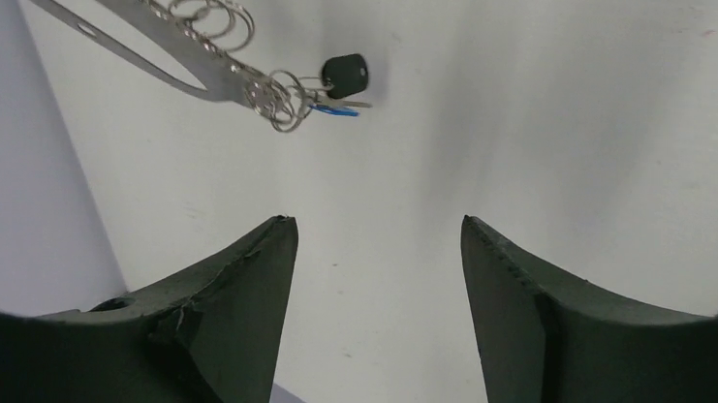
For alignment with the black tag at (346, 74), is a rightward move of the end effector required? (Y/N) N
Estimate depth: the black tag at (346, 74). 29.6 centimeters
